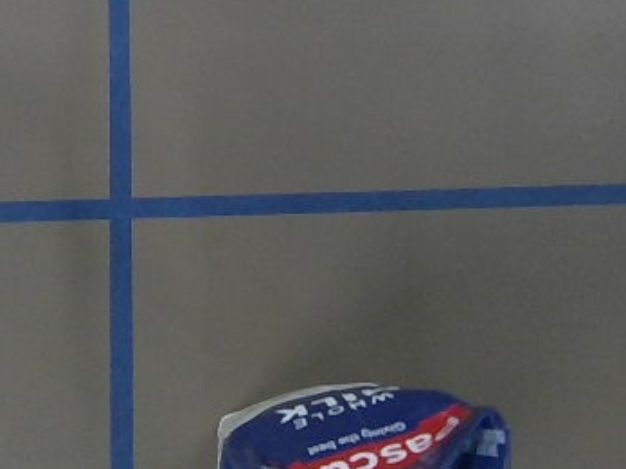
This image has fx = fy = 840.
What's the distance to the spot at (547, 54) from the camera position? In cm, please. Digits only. 42.0
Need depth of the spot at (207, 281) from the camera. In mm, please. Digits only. 382
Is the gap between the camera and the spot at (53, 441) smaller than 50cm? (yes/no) Yes
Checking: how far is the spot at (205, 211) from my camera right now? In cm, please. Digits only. 38.8
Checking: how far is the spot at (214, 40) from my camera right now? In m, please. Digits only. 0.403
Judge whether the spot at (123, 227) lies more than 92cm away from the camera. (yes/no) No
